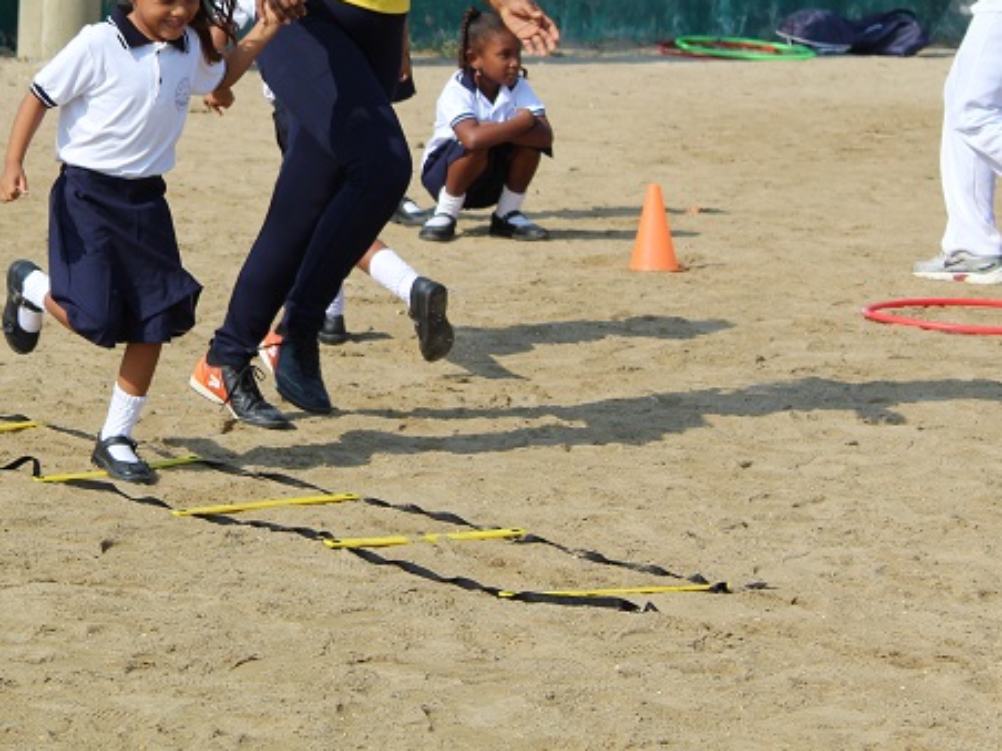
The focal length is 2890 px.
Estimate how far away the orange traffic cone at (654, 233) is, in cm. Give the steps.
Endpoints: (654, 182), (654, 272)
Real size ≈ 30.8 cm
Size in pixels = 272 − 182 = 90 px
Depth = focal length × real size / size in pixels = 2890 × 30.8 / 90 = 989.0 cm
